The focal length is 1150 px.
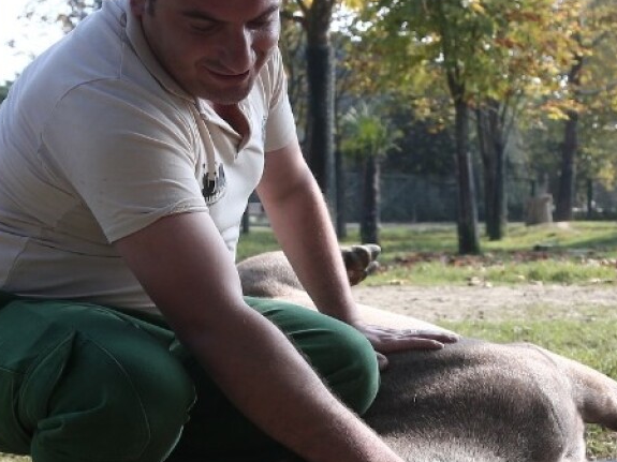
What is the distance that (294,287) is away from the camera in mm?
5059

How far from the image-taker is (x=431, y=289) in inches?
420

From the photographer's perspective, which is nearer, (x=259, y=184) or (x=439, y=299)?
(x=259, y=184)

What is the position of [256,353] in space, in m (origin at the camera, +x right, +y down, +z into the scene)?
(-0.11, 0.26, 2.45)

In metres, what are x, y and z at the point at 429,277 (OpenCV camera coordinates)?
(1.27, 0.48, 12.01)

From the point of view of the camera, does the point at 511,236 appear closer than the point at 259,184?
No

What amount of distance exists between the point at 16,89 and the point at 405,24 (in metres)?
13.9

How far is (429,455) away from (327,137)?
34.6 ft

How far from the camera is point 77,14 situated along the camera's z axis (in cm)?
2942

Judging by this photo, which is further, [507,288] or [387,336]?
[507,288]

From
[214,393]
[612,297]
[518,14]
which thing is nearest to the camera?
[214,393]

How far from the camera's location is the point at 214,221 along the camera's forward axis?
123 inches

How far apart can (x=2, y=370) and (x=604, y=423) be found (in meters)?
2.11

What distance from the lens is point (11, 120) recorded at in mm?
3004

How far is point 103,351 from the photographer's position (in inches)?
108

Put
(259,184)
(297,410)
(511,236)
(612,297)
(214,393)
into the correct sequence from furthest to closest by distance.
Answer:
(511,236) → (612,297) → (259,184) → (214,393) → (297,410)

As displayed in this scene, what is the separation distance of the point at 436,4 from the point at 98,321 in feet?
45.2

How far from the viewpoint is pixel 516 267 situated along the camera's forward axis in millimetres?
12706

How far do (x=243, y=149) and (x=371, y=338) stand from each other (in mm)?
753

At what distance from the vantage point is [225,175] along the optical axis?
124 inches

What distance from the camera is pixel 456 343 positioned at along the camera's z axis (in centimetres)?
373

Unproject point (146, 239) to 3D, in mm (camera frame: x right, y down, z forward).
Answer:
(-347, 21, 2562)

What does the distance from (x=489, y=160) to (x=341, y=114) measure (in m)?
8.11
